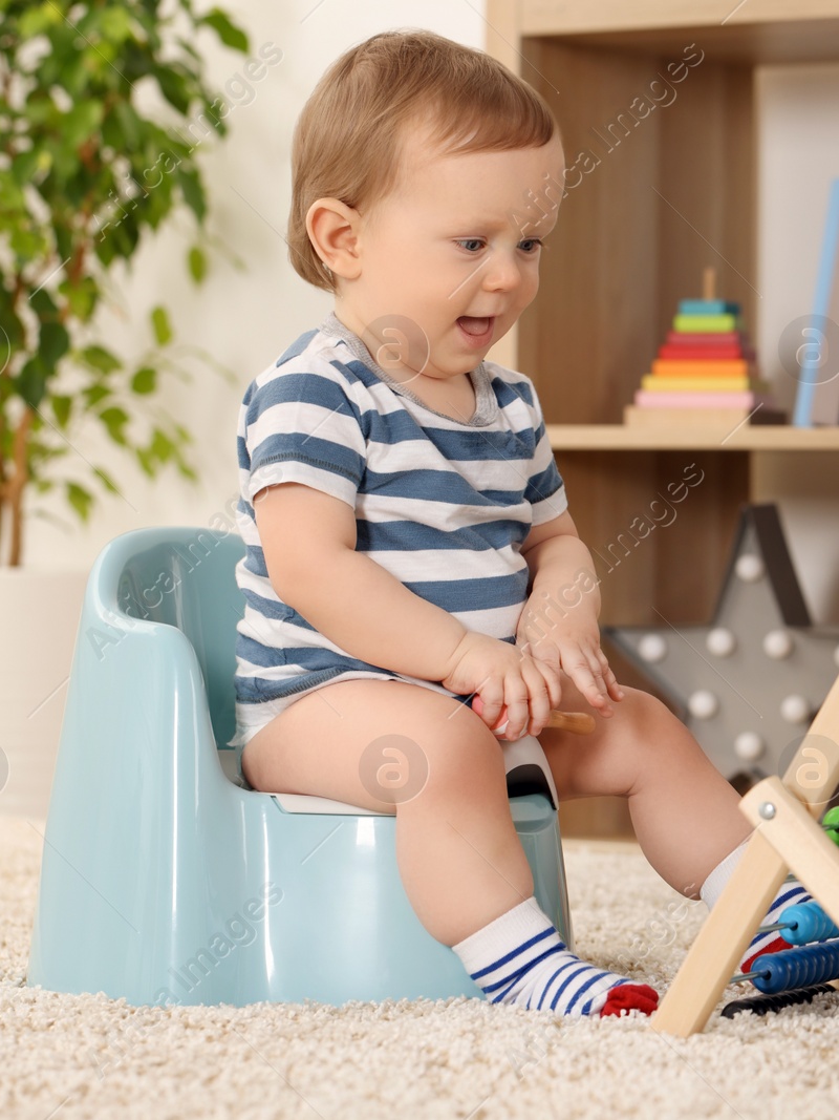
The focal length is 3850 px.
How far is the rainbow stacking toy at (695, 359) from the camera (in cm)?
342.6
